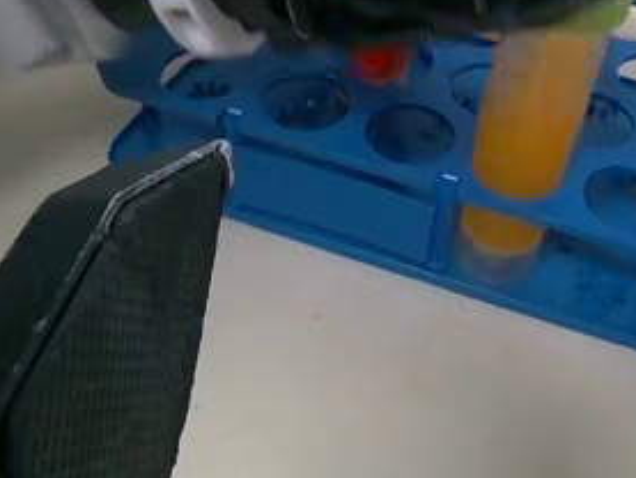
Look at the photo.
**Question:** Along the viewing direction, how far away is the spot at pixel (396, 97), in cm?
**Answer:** 28.6 cm.

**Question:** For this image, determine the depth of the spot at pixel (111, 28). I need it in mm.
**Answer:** 242 mm.

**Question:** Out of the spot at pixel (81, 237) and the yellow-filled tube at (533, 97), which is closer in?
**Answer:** The spot at pixel (81, 237).

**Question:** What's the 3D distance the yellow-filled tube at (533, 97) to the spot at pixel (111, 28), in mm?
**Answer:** 111 mm.

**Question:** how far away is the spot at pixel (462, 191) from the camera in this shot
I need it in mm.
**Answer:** 263 mm.

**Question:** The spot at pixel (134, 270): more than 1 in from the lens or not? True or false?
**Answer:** True.

